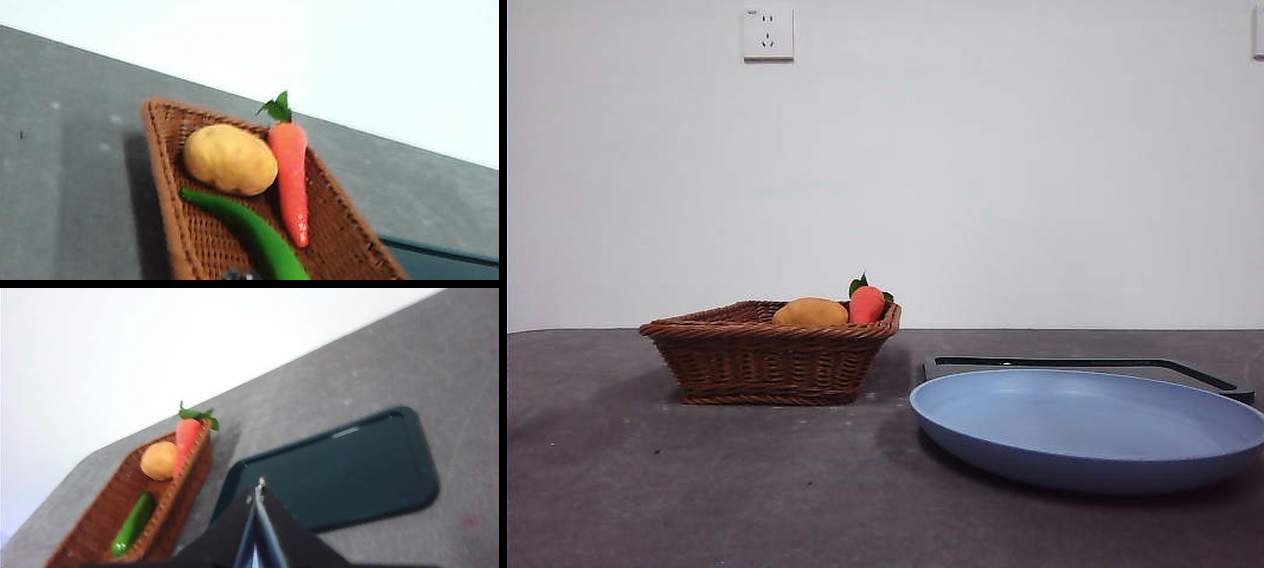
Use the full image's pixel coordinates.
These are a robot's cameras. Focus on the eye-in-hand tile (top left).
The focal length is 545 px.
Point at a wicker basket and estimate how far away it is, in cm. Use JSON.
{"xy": [208, 250], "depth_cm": 43.6}
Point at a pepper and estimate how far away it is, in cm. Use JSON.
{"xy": [250, 235], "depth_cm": 44.5}
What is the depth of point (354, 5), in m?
0.81
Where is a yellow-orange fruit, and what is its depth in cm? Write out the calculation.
Pixel: (230, 158)
Edges: (184, 143), (277, 175)
Span in pixels = sqrt((277 - 184)^2 + (175 - 143)^2) = 98 px
True span: about 9.3 cm
Depth = focal length * true span / span in pixels = 545 * 9.3 / 98 = 51.7 cm
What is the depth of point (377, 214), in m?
0.66
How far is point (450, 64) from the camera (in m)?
0.91
